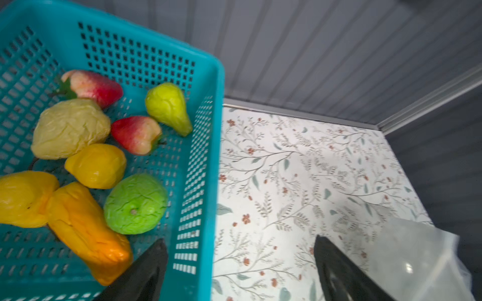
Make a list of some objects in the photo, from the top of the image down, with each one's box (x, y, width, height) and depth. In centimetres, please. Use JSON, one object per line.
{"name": "teal plastic basket", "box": [0, 0, 224, 301], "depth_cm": 23.6}
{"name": "red toy strawberry", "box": [56, 70, 67, 39], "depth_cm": 24.0}
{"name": "yellow toy lemon", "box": [145, 83, 48, 54], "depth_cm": 27.1}
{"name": "pale yellow toy potato", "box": [31, 99, 80, 61], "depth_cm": 20.4}
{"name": "red toy strawberry", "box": [111, 116, 51, 40], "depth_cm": 24.6}
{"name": "yellow toy lemon", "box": [65, 144, 62, 45], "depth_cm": 20.5}
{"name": "green toy apple", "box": [104, 174, 64, 61], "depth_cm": 19.2}
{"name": "orange toy vegetable", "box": [47, 182, 86, 104], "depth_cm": 18.5}

